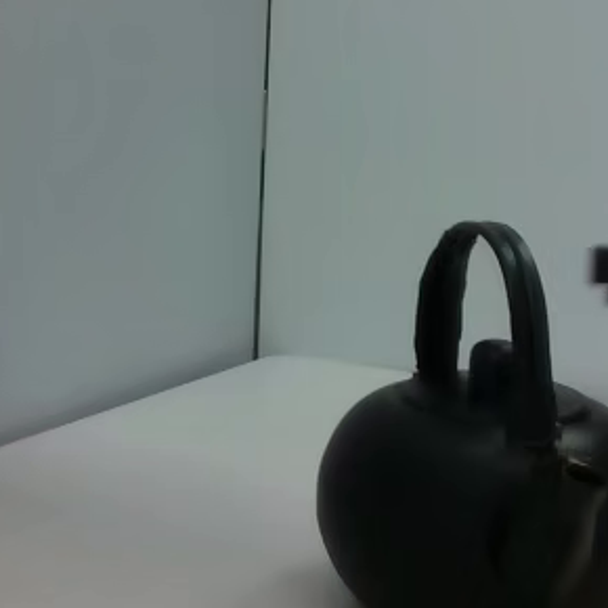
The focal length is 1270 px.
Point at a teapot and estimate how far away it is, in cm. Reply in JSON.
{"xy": [493, 527], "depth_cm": 44.5}
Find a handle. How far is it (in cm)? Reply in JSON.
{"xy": [531, 332], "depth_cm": 46.4}
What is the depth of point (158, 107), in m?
0.849
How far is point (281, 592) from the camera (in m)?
0.528
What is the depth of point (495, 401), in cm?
47.0
